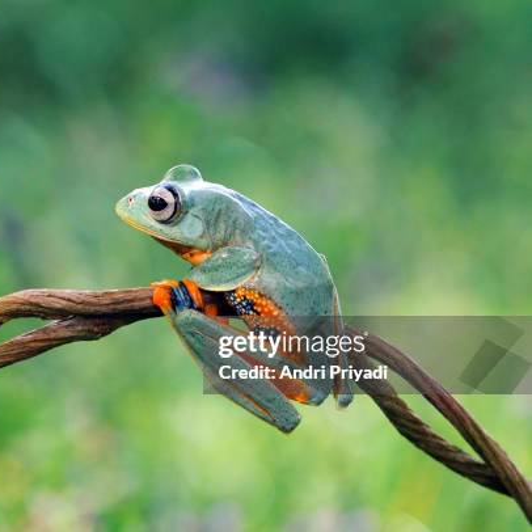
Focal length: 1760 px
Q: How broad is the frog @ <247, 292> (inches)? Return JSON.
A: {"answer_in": 1.1}
